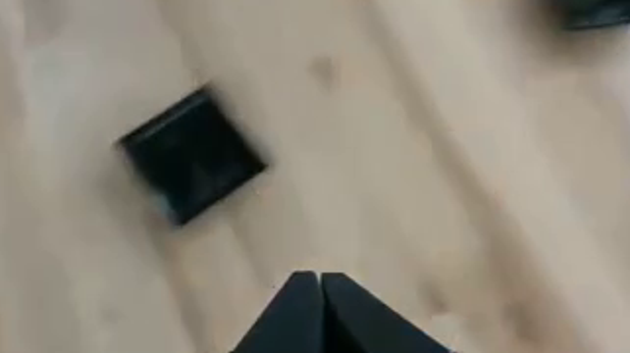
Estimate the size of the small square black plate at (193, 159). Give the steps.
True size ~ 5.7 cm
Edge pixels: (149, 183), (234, 126)
Size in the image = sqrt((234 - 149)**2 + (183 - 126)**2) = 102 px
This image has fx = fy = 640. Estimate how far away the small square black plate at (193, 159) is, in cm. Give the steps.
Depth = focal length * true size / size in the image = 640 * 5.7 / 102 = 35.8 cm
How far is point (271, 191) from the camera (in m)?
0.35
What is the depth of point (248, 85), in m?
0.38
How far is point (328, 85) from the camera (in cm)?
37.7
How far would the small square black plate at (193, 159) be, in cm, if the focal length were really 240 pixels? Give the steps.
Depth = focal length * true size / size in the image = 240 * 5.7 / 102 = 13.4 cm
